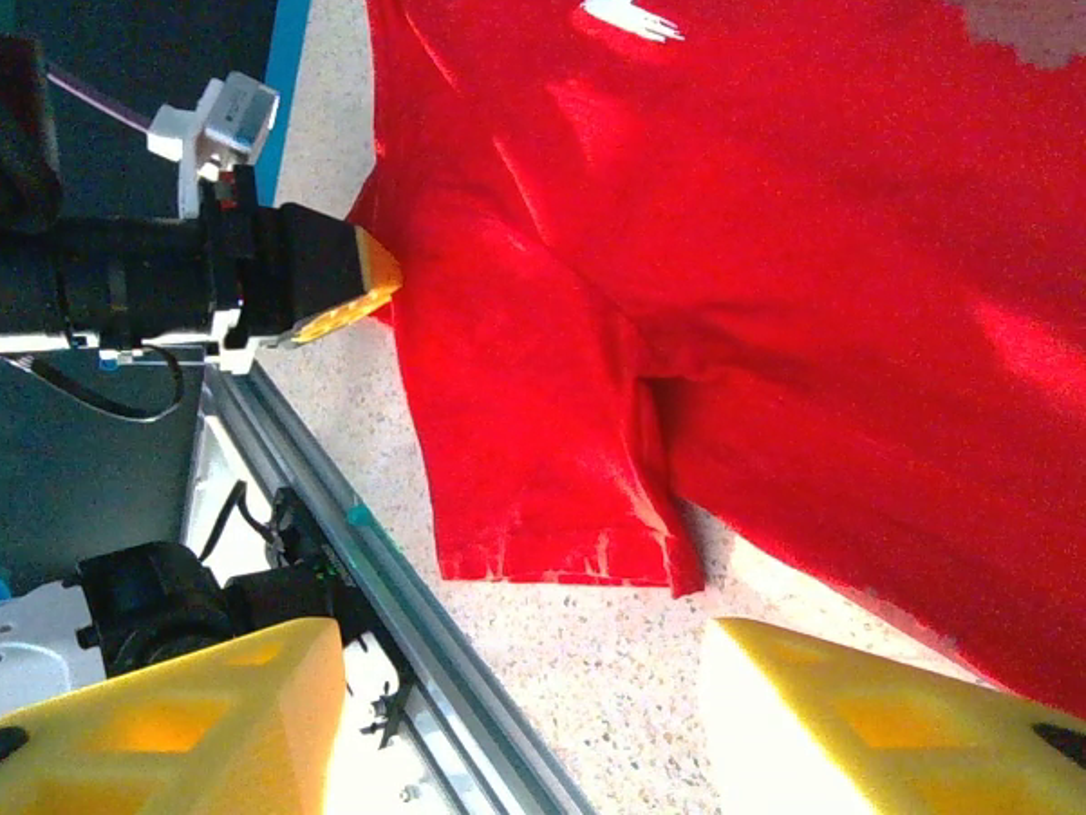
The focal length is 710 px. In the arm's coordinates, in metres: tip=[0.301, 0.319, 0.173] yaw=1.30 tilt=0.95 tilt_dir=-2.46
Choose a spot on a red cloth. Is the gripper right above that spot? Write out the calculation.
Red cloth: at (750, 268)
Spot straight below the gripper: (939, 521)
Error right in the image ≈ -0.053 m
Error up in the image ≈ 0.078 m
Image right, in the arm's axes = (cos(yaw), sin(yaw)) = (cos(1.30), sin(1.30)) = (0.267, 0.964)
Image up, in the arm's axes = (-sin(yaw), cos(yaw)) = (-0.964, 0.267)
Move = error right × image right + error up × image up = -0.053 × (0.267, 0.964) + 0.078 × (-0.964, 0.267) = (-0.089, -0.030) m
Goal = tip + move = (0.301, 0.319) + (-0.089, -0.030) = (0.212, 0.289) m
Length of the move = √((-0.089)² + (-0.030)²) = 0.094 m
Lined up (within 0.02 m)? 0.094 ≥ 0.02, so no
